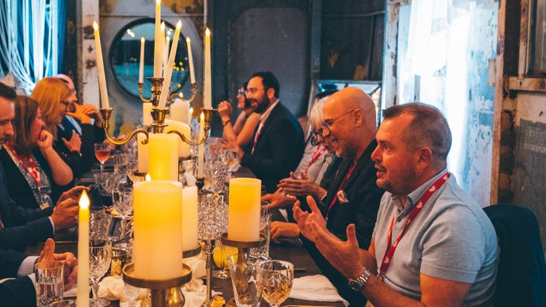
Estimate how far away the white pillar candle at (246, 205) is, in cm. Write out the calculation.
Opposite edges: (245, 177), (243, 241)
True size ~ 18.7 cm
Size in the image = sqrt((245 - 243)**2 + (241 - 177)**2) = 64 px
Focal length ~ 630 px
Depth = focal length * true size / size in the image = 630 * 18.7 / 64 = 184.1 cm
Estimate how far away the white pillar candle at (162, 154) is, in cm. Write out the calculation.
Opposite edges: (164, 132), (163, 180)
True size ~ 15.8 cm
Size in the image = sqrt((164 - 163)**2 + (180 - 132)**2) = 48 px
Depth = focal length * true size / size in the image = 630 * 15.8 / 48 = 207.4 cm
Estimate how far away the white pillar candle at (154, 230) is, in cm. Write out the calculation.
Opposite edges: (157, 180), (157, 279)
True size ~ 18.5 cm
Size in the image = 279 - 180 = 99 px
Depth = focal length * true size / size in the image = 630 * 18.5 / 99 = 117.7 cm
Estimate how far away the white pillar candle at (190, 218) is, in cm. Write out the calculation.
Opposite edges: (190, 186), (190, 250)
True size ~ 14.2 cm
Size in the image = 250 - 186 = 64 px
Depth = focal length * true size / size in the image = 630 * 14.2 / 64 = 139.8 cm
